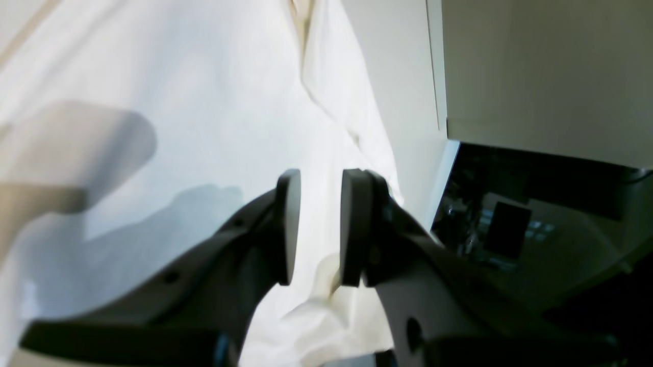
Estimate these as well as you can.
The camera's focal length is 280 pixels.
(1) If I'm looking through this camera, how far away is pixel (154, 115)?
Solution: 5.5 inches
(2) Distance of pixel (112, 22) from the lens?
Solution: 4.6 inches
(3) From the viewpoint of this shot, is pixel (27, 69) under 9 inches away?
Solution: yes
